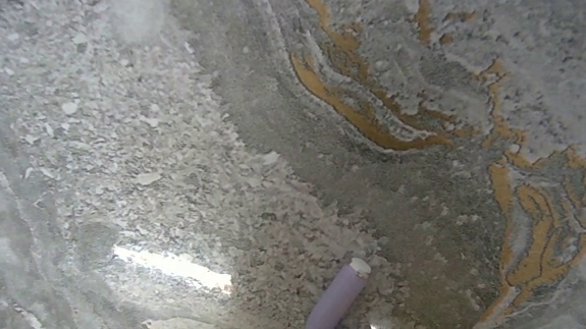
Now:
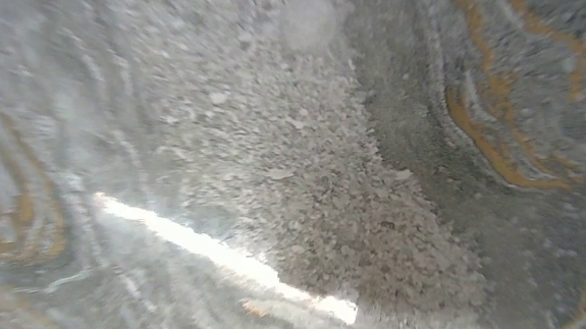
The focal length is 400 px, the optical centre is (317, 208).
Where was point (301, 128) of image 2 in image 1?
[156, 126]
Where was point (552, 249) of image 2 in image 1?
[451, 216]
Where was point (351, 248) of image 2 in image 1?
[238, 248]
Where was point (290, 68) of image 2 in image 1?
[131, 63]
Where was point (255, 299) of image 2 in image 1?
[158, 320]
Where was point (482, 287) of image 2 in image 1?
[387, 272]
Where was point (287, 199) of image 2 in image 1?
[162, 204]
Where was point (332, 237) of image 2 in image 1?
[216, 239]
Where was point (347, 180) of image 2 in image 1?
[215, 174]
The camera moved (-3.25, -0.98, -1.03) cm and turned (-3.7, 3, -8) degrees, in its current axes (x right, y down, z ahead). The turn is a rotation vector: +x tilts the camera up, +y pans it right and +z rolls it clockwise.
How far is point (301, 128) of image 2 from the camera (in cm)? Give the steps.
In image 1: (156, 126)
Lens distortion: small
Without the rotation = (156, 126) rotated by (3.7, -3, 8) degrees = (144, 72)
Parallax in x = 144 − 301 = -157 px
Pixels from centre = 144 − 317 = -173 px
Depth = (focal length × move right − pixels from centre × move ahead) / parallax = (400 × (-3.25) − (-173) × (-1.03)) / (-157) = (-1300 − 178.19) / (-157) = -1478.19 / (-157) = 9.4 cm
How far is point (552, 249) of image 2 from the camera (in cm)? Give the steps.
In image 1: (451, 216)
Lens distortion: small
Without the rotation = (451, 216) rotated by (3.7, -3, 8) degrees = (427, 207)
Parallax in x = 427 − 552 = -125 px
Pixels from centre = 427 − 317 = 110 px
Depth = (focal length × move right − pixels from centre × move ahead) / parallax = (400 × (-3.25) − 110 × (-1.03)) / (-125) = (-1300 − (-113.3)) / (-125) = -1186.7 / (-125) = 9.5 cm
